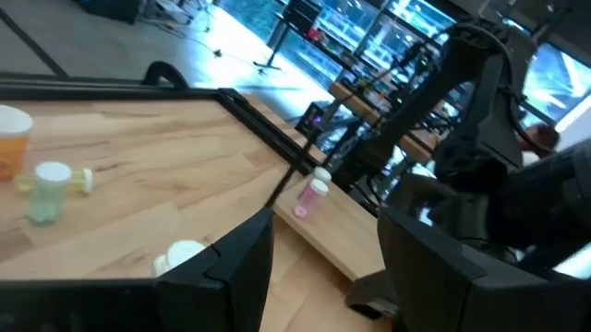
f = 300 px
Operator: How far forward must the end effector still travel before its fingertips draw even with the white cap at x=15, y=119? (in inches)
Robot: The white cap at x=15, y=119: 7.2 inches.
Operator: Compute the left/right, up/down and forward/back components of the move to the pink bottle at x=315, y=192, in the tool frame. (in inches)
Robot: You'd move 0.5 inches right, 4.8 inches down and 11.6 inches forward.
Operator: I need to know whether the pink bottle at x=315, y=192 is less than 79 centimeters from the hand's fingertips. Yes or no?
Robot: Yes
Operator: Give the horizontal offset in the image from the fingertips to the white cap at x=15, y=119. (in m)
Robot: From here, 0.279 meters left.
